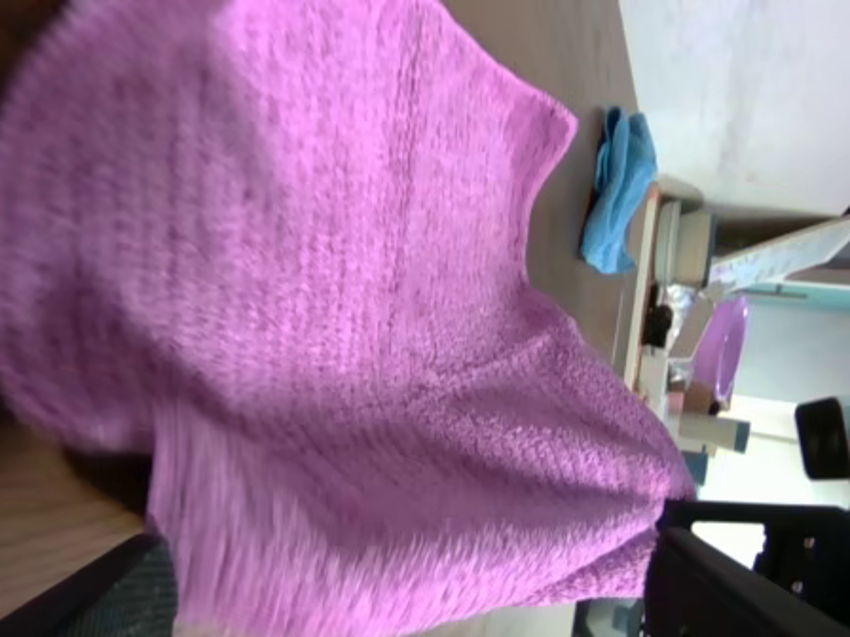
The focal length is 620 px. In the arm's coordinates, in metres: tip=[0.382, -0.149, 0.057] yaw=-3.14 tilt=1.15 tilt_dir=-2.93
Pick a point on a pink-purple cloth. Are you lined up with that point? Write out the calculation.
Pink-purple cloth: at (266, 319)
Where the gripper would land if lowered vertically: (86, 469)
Error right in the image ≈ 0.053 m
Error up in the image ≈ 0.020 m
Image right, in the arm's axes = (cos(yaw), sin(yaw)) = (cos(-3.14), sin(-3.14)) = (-1.000, -0.002)
Image up, in the arm's axes = (-sin(yaw), cos(yaw)) = (0.002, -1.000)
Move = error right · image right + error up · image up = 0.053 · (-1.000, -0.002) + 0.020 · (0.002, -1.000) = (-0.053, -0.020) m
Goal = tip + move = (0.382, -0.149) + (-0.053, -0.020) = (0.329, -0.169) m
Distance to move = √((-0.053)² + (-0.020)²) = 0.057 m
Lined up (within 0.02 m)? 0.057 ≥ 0.02, so no
